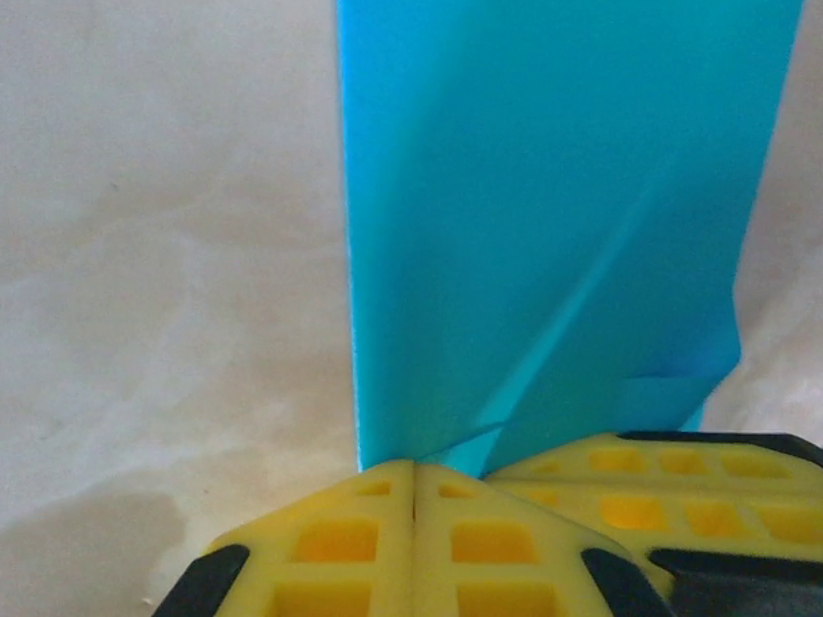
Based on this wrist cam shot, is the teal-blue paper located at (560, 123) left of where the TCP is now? no
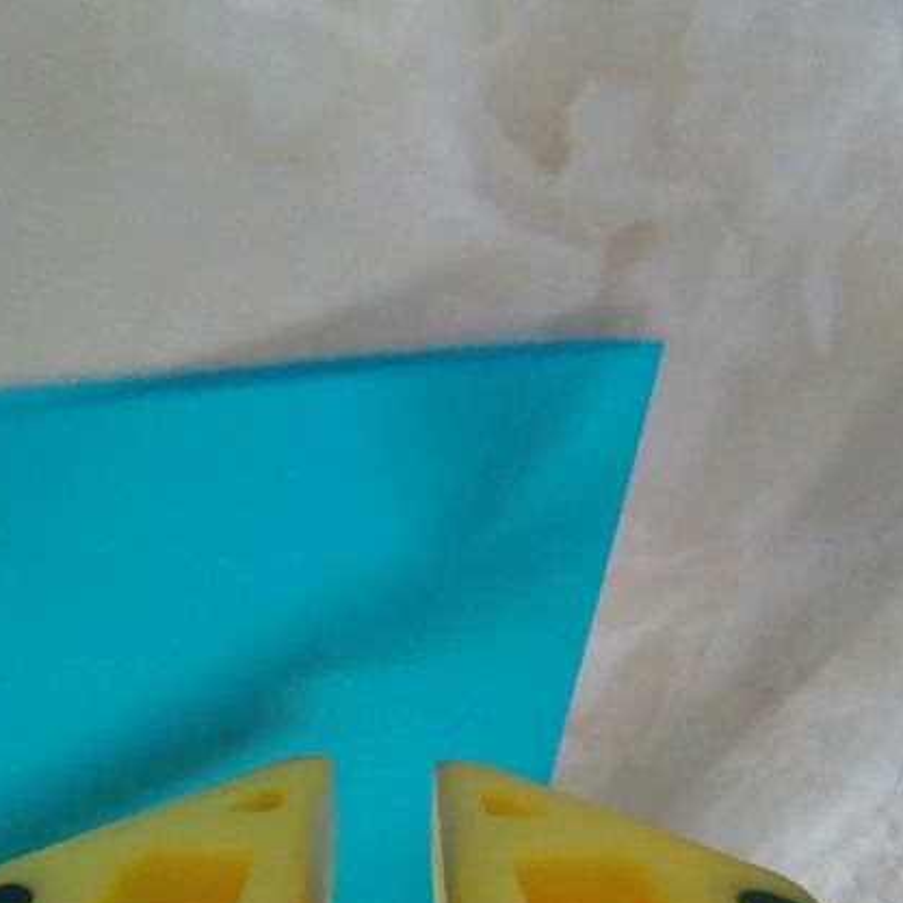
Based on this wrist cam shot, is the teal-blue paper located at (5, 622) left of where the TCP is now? yes
